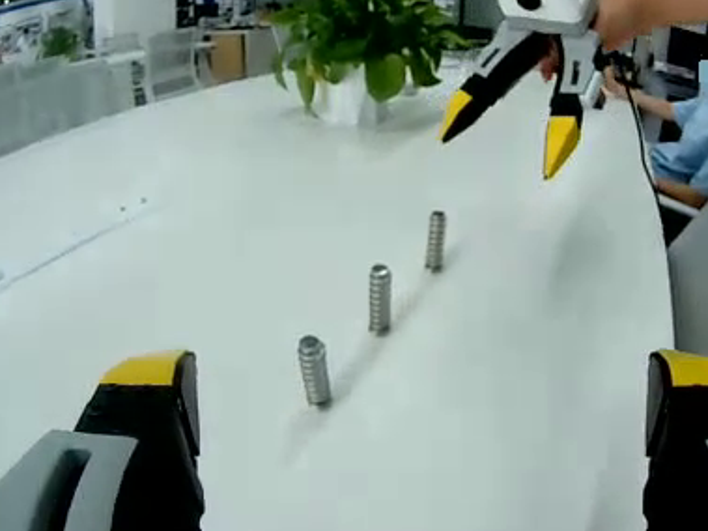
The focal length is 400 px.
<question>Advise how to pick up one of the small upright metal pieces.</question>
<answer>Grip its sides gently, keeping it upright.</answer>
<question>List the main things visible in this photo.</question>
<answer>A white table with three small ridged metal cylinders, a leafy green plant, yellow-tipped grippers, and an office with chairs and people behind.</answer>
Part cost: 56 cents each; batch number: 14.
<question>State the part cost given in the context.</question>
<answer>56 cents each</answer>
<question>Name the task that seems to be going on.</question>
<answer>Picking up or arranging small metal parts.</answer>
<question>camera to the point at pixel (370,32) distance pls
(in centimeters) Format: JSON</question>
<answer>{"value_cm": 58.7}</answer>
